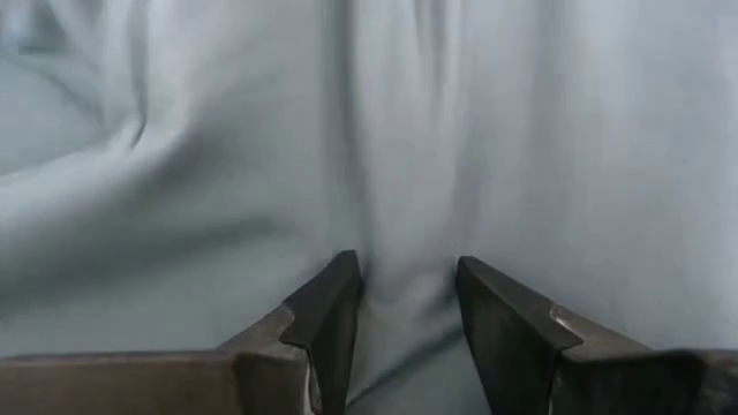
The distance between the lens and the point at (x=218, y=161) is 4 in.
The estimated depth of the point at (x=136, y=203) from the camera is 4 in.
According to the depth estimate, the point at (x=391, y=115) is 5 in from the camera.
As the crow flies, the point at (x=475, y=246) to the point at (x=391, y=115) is 2 in.
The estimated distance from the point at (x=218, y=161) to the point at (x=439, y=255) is 3 in.
